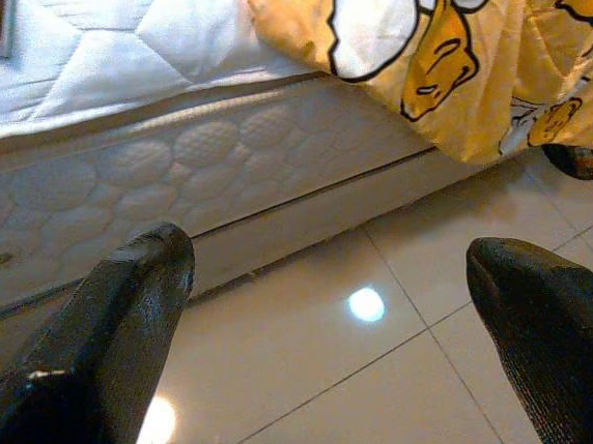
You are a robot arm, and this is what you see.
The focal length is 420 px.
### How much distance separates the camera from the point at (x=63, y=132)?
About 327 mm from the camera.

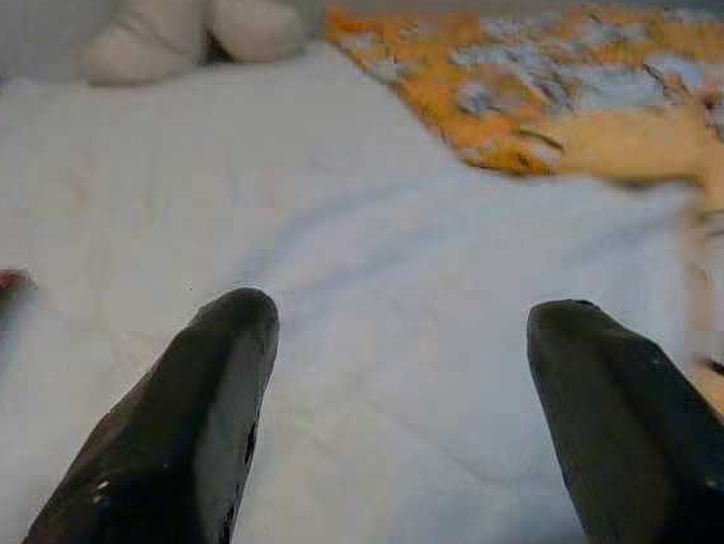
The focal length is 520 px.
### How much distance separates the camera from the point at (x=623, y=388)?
About 68 mm from the camera.

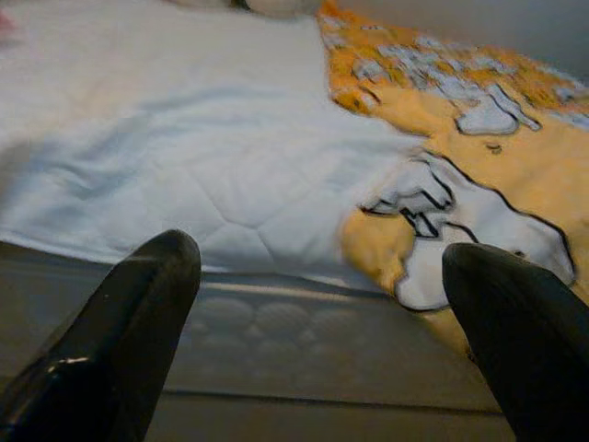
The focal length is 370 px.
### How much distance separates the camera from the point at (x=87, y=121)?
About 468 mm from the camera.

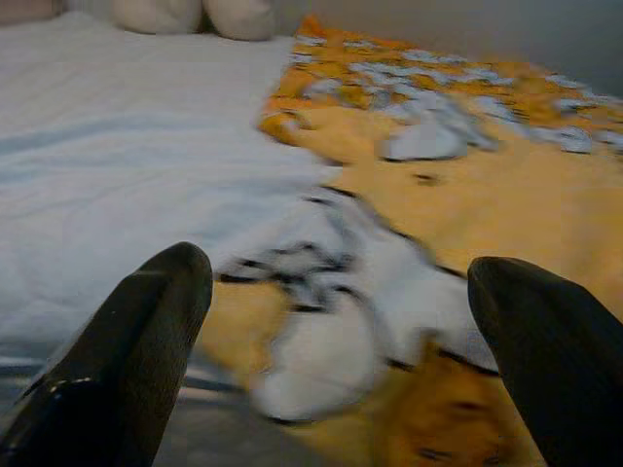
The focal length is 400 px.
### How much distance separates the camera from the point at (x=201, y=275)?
About 99 mm from the camera.

